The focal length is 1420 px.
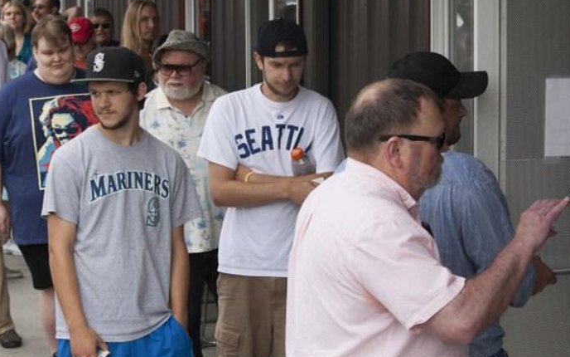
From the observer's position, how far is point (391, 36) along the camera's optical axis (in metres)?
8.43

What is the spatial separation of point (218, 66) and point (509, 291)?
328 inches

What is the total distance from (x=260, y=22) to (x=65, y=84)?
13.2ft

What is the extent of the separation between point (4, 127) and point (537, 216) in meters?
4.06

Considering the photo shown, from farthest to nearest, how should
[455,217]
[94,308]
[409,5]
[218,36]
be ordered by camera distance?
[218,36] → [409,5] → [94,308] → [455,217]

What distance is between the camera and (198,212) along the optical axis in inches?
208

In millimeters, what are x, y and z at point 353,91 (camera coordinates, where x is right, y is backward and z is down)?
(432, -9007, -548)

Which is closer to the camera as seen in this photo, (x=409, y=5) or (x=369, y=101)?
(x=369, y=101)

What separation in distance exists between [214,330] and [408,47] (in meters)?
2.02

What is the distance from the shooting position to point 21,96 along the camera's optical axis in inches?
276

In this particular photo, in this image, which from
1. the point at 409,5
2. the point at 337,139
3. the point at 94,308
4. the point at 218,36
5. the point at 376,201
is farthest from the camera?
the point at 218,36

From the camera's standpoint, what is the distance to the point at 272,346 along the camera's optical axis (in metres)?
6.05

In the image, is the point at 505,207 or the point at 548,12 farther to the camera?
the point at 548,12

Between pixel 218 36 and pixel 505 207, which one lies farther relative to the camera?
pixel 218 36

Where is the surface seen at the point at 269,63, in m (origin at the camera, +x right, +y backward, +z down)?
(-0.06, -5.83, -0.47)

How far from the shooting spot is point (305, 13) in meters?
9.36

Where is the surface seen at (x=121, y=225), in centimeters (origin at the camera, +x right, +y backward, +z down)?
(-58, -500, 17)

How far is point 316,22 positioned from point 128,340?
14.9 ft

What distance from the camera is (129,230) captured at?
16.5ft

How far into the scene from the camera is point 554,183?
5792 mm

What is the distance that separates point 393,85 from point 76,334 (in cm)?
184

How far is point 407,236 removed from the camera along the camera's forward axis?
329 cm

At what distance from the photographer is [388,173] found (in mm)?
3468
